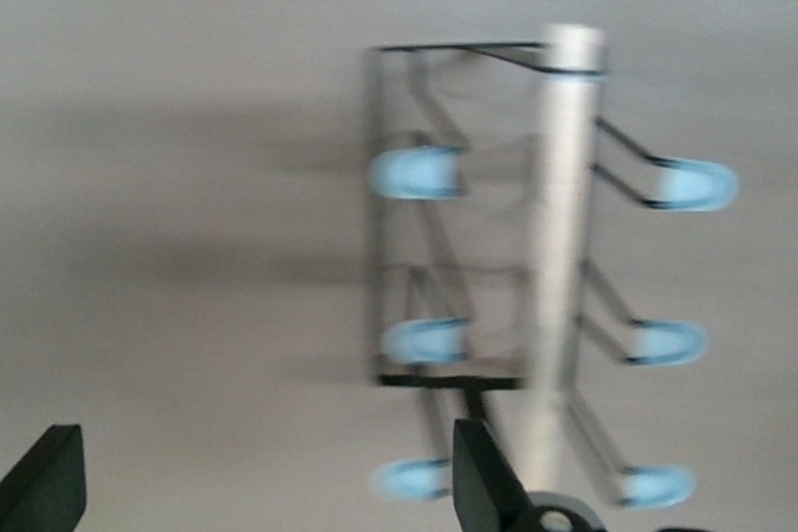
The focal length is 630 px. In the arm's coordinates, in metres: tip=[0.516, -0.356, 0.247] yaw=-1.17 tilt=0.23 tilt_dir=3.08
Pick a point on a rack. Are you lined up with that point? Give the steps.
Rack: at (548, 271)
Where the gripper would land: (336, 180)
Offset right in the image ≈ 0.138 m
Offset up in the image ≈ -0.059 m
Image right, in the arm's axes = (cos(yaw), sin(yaw)) = (cos(-1.17), sin(-1.17)) = (0.390, -0.921)
Image up, in the arm's axes = (-sin(yaw), cos(yaw)) = (0.921, 0.390)
Move = offset right · image right + offset up · image up = 0.138 · (0.390, -0.921) + (-0.059) · (0.921, 0.390) = (-0.001, -0.150) m
Goal = tip + move = (0.516, -0.356) + (-0.001, -0.150) = (0.515, -0.506) m
Distance to move = √((-0.001)² + (-0.150)²) = 0.150 m
Lined up (within 0.02 m)? 0.150 ≥ 0.02, so no
